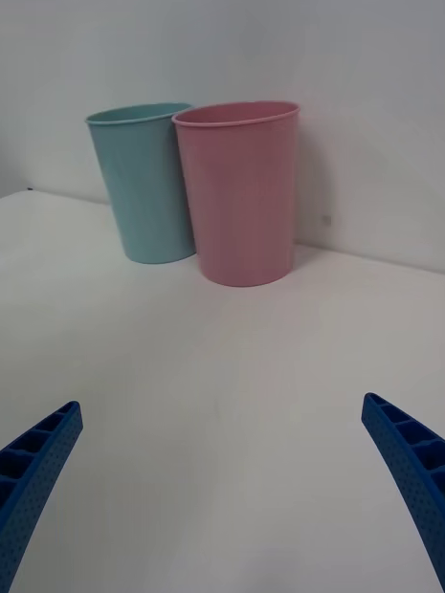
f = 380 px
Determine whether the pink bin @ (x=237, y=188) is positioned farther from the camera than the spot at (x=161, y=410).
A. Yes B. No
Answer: A
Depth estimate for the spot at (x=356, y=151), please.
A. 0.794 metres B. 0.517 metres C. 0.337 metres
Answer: B
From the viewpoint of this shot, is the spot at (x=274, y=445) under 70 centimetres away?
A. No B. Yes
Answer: B
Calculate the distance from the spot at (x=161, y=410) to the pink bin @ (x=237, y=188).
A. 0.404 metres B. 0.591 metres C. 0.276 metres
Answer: C
